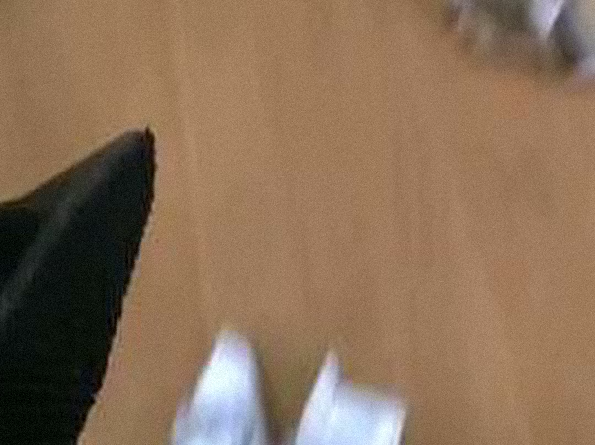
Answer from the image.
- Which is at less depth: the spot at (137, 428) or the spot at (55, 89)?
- The spot at (137, 428) is the nearer one.
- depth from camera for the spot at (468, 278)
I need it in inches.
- The spot at (468, 278) sits about 15.4 inches away.
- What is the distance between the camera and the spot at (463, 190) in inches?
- Estimated at 16.2 inches.
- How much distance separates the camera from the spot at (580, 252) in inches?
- Roughly 15.4 inches.
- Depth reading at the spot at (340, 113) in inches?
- Looks like 17.4 inches.
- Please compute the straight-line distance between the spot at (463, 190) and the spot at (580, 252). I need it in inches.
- My estimate is 2.8 inches.
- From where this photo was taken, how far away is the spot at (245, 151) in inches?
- Somewhere near 17.1 inches.
